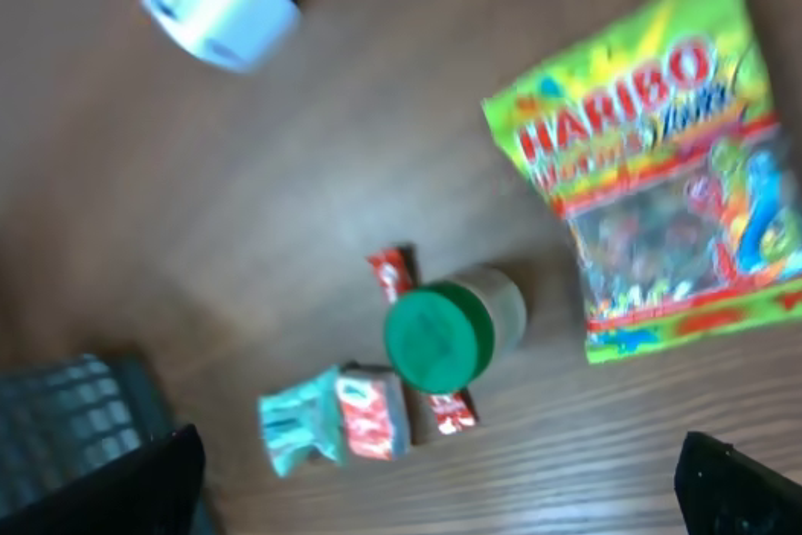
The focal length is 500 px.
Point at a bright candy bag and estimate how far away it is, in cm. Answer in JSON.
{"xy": [635, 127], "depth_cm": 26.6}
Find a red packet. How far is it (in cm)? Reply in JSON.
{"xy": [449, 410], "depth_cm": 38.9}
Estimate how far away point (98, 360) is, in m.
0.595
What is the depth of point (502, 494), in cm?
38.7
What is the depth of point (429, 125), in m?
0.359
